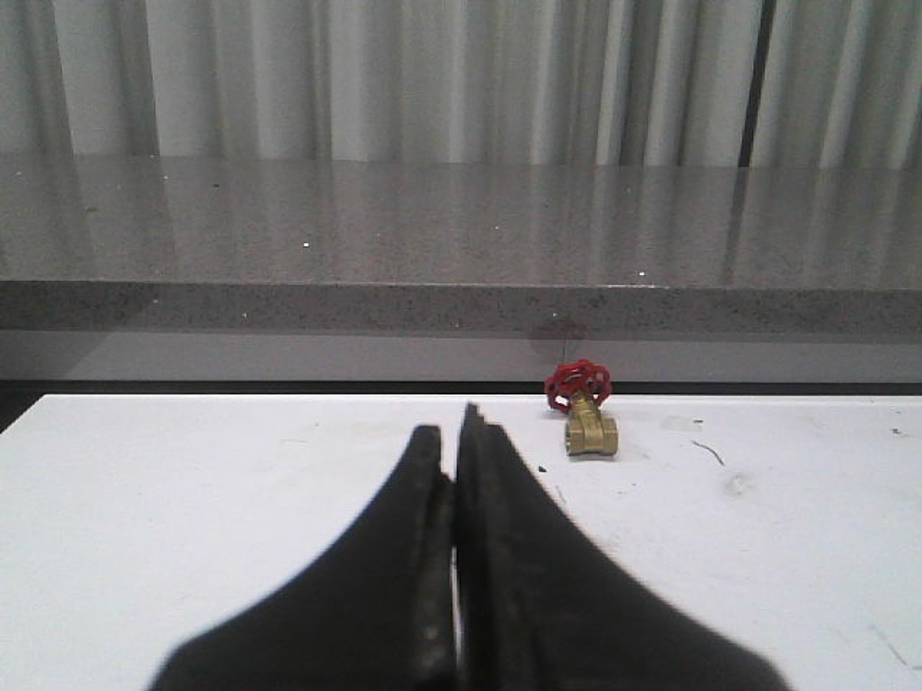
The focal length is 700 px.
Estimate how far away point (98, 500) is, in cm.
43.8
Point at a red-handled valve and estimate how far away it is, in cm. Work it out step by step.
Position in the image: (574, 377)
Edge pixels: (545, 392), (610, 379)
Apparent span = sqrt((610 - 545)^2 + (392 - 379)^2) = 66 px
Real span ≈ 5.0 cm
Distance from the camera = focal length * real span / apparent span = 700 * 5.0 / 66 = 53.0 cm
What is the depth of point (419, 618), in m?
0.069
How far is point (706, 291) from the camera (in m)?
0.552
